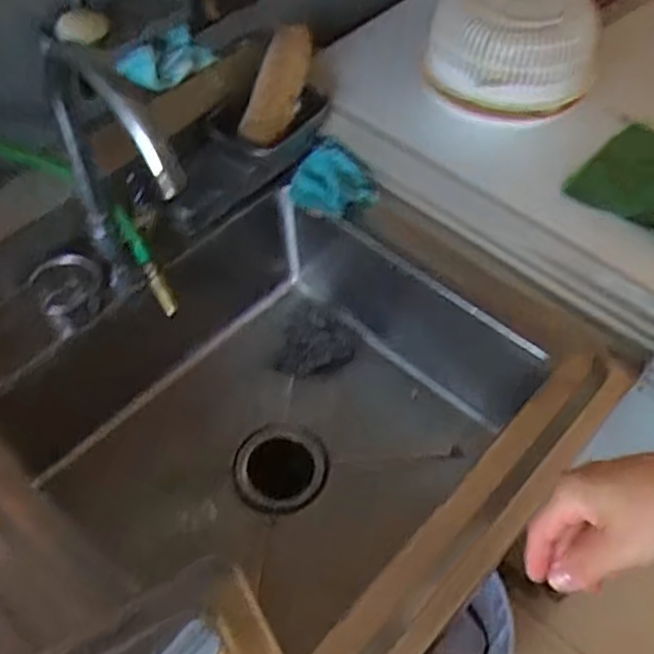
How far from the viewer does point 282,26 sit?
2.717 feet

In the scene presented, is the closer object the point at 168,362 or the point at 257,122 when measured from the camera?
the point at 257,122

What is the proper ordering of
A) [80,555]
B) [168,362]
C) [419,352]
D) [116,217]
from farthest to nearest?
[168,362] → [419,352] → [116,217] → [80,555]

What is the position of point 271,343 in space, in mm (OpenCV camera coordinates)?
(-86, 26, 1104)

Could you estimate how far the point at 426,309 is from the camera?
2.907 feet

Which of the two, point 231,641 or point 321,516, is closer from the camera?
point 231,641

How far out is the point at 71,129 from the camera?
2.126 ft

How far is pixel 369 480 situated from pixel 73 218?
1.517 ft

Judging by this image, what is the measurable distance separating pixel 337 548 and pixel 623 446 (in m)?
0.367

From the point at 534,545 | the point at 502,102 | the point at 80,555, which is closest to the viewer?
the point at 534,545

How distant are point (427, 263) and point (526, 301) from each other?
0.128 m

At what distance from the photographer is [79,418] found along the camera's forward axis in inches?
49.57

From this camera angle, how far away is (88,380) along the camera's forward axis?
121.3 centimetres

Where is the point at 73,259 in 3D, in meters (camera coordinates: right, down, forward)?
(-0.271, -0.072, 0.765)

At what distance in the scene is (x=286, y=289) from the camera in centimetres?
107.0

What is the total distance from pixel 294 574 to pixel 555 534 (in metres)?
0.447

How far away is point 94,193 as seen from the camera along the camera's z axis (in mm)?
712

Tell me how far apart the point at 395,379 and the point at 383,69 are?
411 millimetres

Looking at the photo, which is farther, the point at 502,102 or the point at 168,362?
the point at 168,362

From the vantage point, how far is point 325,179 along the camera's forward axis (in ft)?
2.891

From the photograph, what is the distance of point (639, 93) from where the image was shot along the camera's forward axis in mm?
992

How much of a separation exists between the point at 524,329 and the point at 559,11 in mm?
357

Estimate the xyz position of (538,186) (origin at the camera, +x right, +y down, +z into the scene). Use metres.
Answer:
(0.235, -0.156, 0.782)
